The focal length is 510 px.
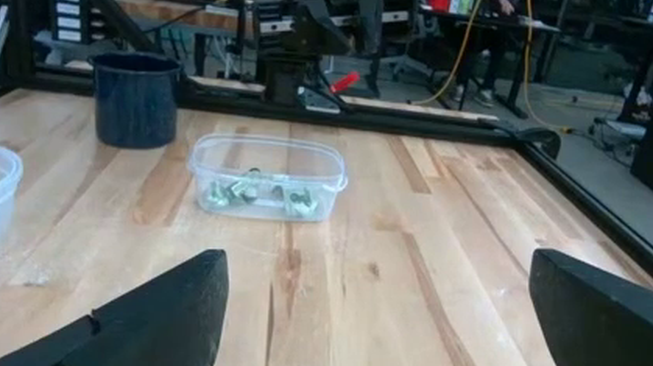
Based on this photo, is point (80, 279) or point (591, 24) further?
point (591, 24)

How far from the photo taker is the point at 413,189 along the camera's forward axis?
22.85 inches

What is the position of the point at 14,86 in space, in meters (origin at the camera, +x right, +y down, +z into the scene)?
(-0.420, -0.130, 0.697)

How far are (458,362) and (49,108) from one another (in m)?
0.58

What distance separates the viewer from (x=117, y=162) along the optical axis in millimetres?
535

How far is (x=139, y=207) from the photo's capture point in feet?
1.50

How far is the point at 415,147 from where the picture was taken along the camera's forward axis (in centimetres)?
72.1

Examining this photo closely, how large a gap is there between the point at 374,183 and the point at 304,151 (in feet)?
0.35

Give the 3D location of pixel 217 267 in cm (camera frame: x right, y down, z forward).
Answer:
(-2.1, 1.6, 9.8)

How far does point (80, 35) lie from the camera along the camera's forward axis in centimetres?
72.6

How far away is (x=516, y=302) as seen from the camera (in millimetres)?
403

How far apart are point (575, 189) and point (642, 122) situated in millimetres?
3572

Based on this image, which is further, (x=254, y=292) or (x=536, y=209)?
(x=536, y=209)

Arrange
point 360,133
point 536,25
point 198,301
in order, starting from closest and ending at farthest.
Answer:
point 198,301
point 360,133
point 536,25

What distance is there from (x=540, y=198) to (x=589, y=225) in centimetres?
6.7

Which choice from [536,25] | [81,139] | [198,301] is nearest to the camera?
[198,301]

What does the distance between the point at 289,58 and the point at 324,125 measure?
0.350 feet

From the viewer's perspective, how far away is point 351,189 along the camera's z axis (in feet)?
1.83

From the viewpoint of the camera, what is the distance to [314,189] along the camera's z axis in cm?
46.7

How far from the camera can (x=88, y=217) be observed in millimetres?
431

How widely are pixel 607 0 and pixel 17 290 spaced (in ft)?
14.96

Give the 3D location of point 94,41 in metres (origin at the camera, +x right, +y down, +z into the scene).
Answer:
(-0.330, -0.202, 0.736)

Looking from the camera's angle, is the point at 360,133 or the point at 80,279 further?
the point at 360,133
